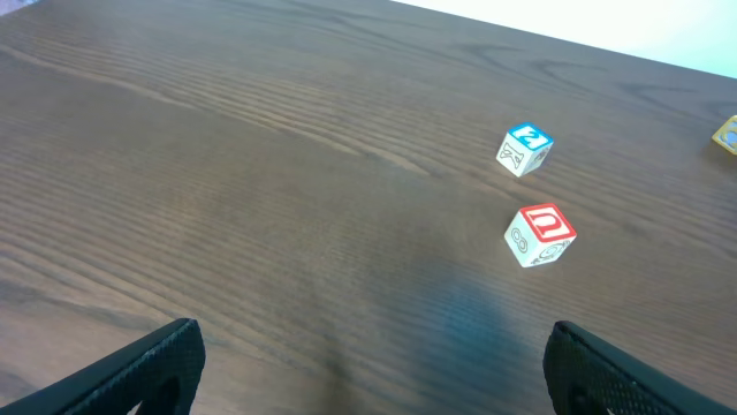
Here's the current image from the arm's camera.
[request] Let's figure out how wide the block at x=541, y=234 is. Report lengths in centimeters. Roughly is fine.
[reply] Roughly 4 centimeters.
